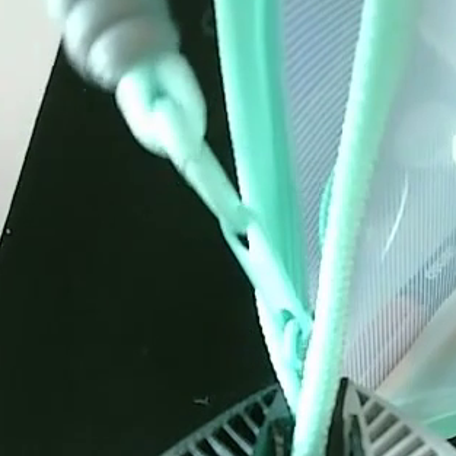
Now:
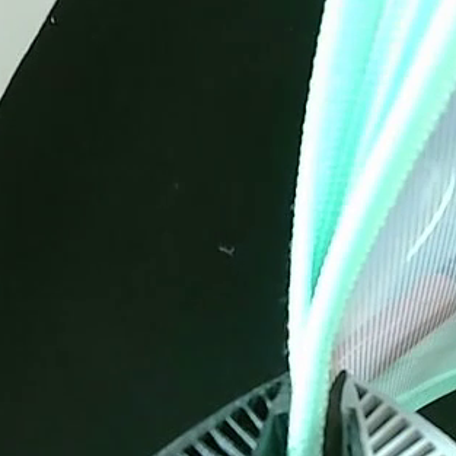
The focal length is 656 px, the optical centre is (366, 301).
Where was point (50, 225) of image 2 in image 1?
[42, 418]
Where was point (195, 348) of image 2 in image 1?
out of view
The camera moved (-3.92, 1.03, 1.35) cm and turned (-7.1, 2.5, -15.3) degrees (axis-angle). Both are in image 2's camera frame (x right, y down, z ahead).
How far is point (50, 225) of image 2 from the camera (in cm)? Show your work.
Match in image 1: (42, 418)
Lens distortion: small
Without the rotation = (42, 418) rotated by (7.1, -2.5, 15.3) degrees = (-1, 244)
Shift in x = -1 - 50 = -51 px
Pixels from centre = -1 - 366 = -367 px
Depth = (focal length · move right - pixels from centre · move ahead) / shift = (656 · (-3.92) - (-367) · 1.35) / (-51) = (-2571.52 - (-495.45)) / (-51) = -2076.07 / (-51) = 40.7 cm
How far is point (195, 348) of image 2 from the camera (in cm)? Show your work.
Match in image 1: out of view, so can't triangulate
Depth ≈ 36.4 cm
